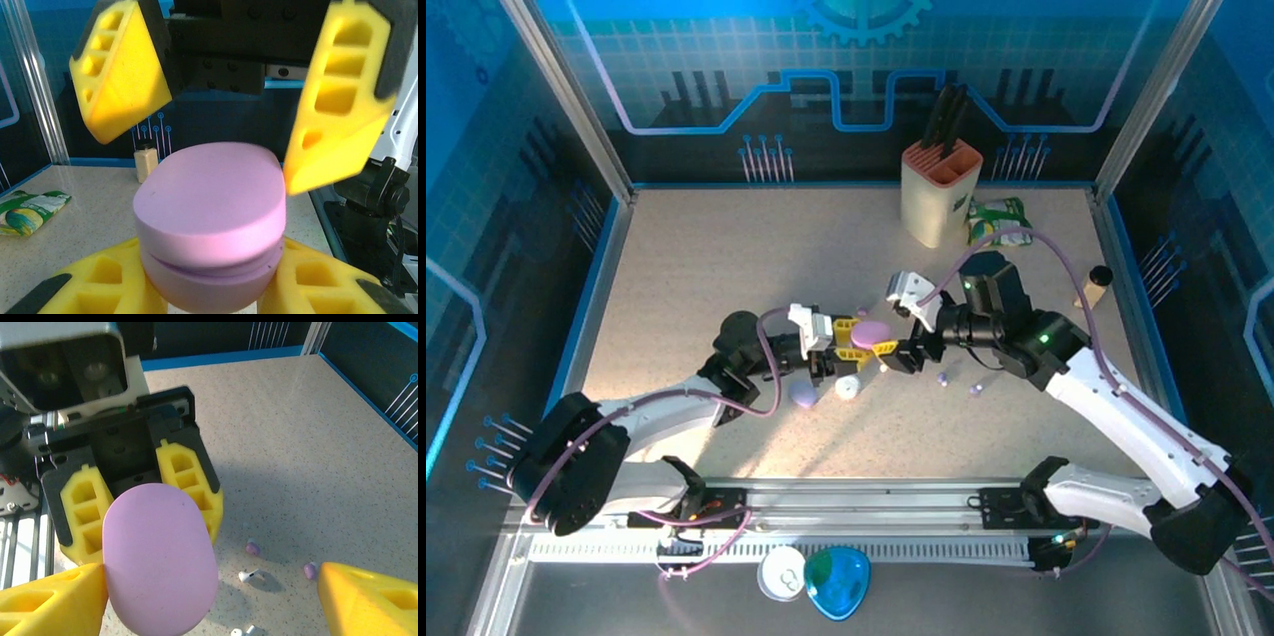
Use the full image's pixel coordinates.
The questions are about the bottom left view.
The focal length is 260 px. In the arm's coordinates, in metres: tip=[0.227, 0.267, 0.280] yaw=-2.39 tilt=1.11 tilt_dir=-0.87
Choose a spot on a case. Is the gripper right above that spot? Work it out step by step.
Case: at (160, 558)
Going straight down, the gripper lands at: (213, 578)
Offset right in the image: about -0.020 m
Offset up in the image: about 0.006 m
Image right, in the arm's axes = (cos(yaw), sin(yaw)) = (cos(-2.39), sin(-2.39)) = (-0.731, -0.683)
Image up, in the arm's axes = (-sin(yaw), cos(yaw)) = (0.683, -0.731)
Move = offset right * image right + offset up * image up = -0.020 * (-0.731, -0.683) + 0.006 * (0.683, -0.731) = (0.019, 0.009) m
New position = tip + move = (0.227, 0.267) + (0.019, 0.009) = (0.246, 0.276) m
Distance to move = sqrt(0.019^2 + 0.009^2) = 0.021 m
Lined up (within 0.02 m)? 0.021 >= 0.02, so no
